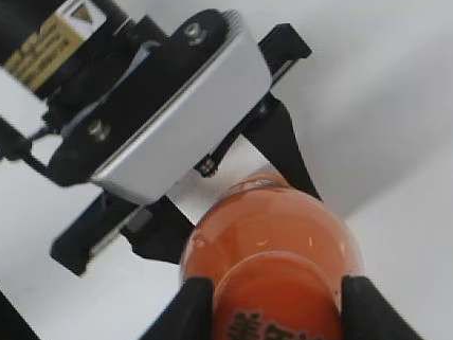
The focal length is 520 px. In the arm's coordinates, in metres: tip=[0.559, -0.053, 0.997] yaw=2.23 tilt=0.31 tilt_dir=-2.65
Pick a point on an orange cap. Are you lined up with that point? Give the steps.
Orange cap: pixel (277, 339)
Where the gripper would land: (279, 318)
Error right in the image ≈ -0.001 m
Error up in the image ≈ -0.001 m
Image right, in the arm's axes = (cos(yaw), sin(yaw)) = (cos(2.23), sin(2.23)) = (-0.612, 0.790)
Image up, in the arm's axes = (-sin(yaw), cos(yaw)) = (-0.790, -0.612)
Move = error right × image right + error up × image up = -0.001 × (-0.612, 0.790) + (-0.001) × (-0.790, -0.612) = (0.001, 0.000) m
Target = tip + move = (0.559, -0.053) + (0.001, 0.000) = (0.560, -0.053) m
Length of the move = √(0.001² + 0.000²) = 0.001 m
Lined up (within 0.02 m)? 0.001 < 0.02, so yes
